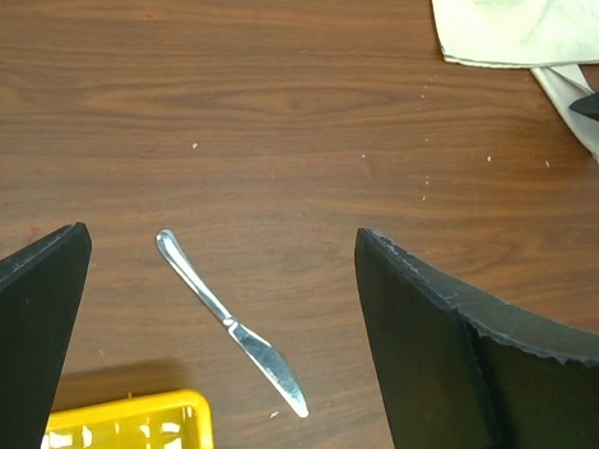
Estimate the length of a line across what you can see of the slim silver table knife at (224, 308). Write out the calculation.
Real size ≈ 22.1 cm
Opposite edges: (159, 232), (306, 405)
Apparent size = √((306 - 159)² + (405 - 232)²) = 227 px
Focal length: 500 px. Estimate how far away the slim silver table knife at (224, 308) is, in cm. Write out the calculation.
Depth = focal length · real size / apparent size = 500 · 22.1 / 227 = 48.7 cm
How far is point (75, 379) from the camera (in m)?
0.440
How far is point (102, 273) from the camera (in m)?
0.467
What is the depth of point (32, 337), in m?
0.109
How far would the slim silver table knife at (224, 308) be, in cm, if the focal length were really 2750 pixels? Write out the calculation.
Depth = focal length · real size / apparent size = 2750 · 22.1 / 227 = 267.7 cm
